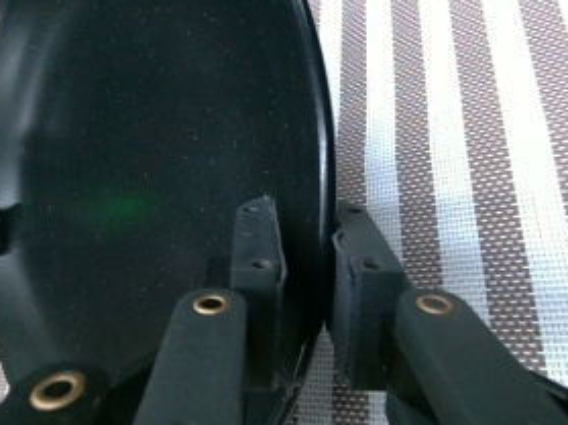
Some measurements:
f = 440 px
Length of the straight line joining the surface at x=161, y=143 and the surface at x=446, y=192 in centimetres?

10.4 centimeters

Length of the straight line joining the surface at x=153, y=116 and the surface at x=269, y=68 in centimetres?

7.5 centimeters

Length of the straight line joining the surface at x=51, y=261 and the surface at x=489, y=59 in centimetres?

20.1 centimeters

